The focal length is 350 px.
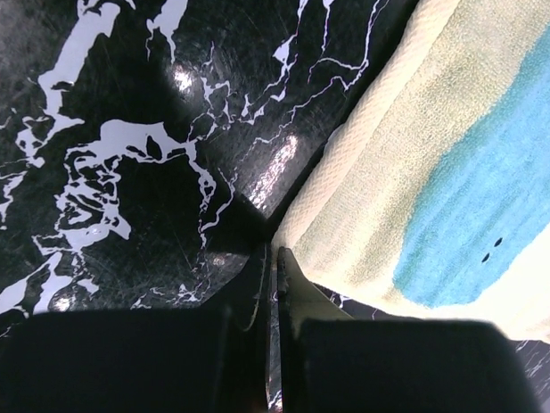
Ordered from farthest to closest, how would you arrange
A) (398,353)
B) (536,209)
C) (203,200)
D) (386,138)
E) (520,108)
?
(536,209)
(520,108)
(386,138)
(203,200)
(398,353)

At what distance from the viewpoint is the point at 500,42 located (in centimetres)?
15.0

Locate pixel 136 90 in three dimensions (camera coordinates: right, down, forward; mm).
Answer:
(-40, -34, 102)

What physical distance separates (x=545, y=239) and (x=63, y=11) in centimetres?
33.5

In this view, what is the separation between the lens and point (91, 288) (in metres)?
0.127

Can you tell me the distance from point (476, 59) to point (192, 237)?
0.142m

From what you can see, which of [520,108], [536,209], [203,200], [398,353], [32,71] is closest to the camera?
[398,353]

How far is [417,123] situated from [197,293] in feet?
0.401

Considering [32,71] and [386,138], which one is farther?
[386,138]

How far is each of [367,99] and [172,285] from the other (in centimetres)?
10.8

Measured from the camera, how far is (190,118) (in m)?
0.113

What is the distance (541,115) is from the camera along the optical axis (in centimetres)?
18.8

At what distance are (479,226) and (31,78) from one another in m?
0.236

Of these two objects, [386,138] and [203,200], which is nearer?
[203,200]

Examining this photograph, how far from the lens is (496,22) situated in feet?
0.471

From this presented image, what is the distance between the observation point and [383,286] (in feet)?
0.670

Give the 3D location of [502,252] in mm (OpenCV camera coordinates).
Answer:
(168, 34, 252)

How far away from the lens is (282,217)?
149 millimetres

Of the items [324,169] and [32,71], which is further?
[324,169]

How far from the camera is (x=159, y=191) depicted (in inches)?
4.73

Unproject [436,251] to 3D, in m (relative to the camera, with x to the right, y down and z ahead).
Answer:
(0.099, 0.028, 0.211)

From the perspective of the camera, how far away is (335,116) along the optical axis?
136mm

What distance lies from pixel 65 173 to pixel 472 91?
168 mm
